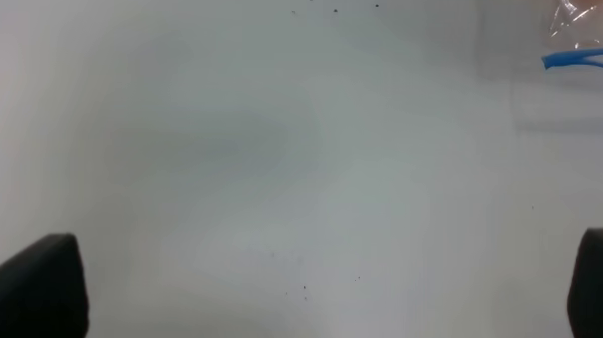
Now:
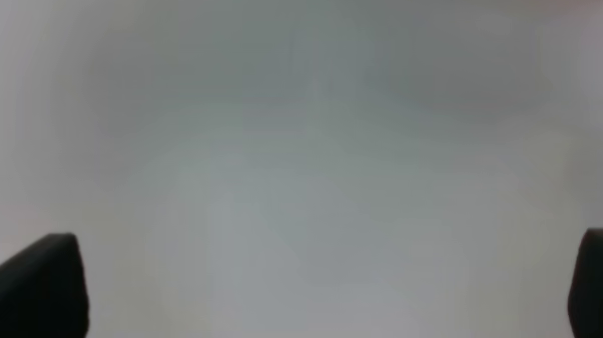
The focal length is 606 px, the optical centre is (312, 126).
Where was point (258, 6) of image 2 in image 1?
out of view
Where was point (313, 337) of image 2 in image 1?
[266, 230]
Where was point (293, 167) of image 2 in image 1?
[283, 73]
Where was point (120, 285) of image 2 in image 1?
[80, 144]
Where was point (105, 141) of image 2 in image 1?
[101, 10]
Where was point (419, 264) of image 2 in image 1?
[388, 184]
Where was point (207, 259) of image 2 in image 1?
[176, 138]
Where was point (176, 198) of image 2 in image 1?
[159, 76]
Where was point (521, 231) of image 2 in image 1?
[497, 174]
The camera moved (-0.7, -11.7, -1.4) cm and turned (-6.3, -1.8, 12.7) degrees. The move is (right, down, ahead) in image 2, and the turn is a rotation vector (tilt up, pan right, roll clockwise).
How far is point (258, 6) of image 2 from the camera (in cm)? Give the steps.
Same point in image 1: out of view, so can't triangulate
Estimated depth ≈ 50.9 cm
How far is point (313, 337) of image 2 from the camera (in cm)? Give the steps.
Same point in image 1: (266, 230)
Lens distortion: small
With the camera's turn undone = (266, 230) rotated by (6.3, 1.8, -12.7) degrees = (302, 168)
Shift in y = 168 − 337 = -169 px
Pixels from centre = 168 − 126 = 42 px
Depth = (focal length × move down − pixels from centre × move ahead) / shift = (606 × (-11.7) − 42 × (-1.4)) / (-169) = (-7090.2 − (-58.8)) / (-169) = -7031.4 / (-169) = 41.6 cm
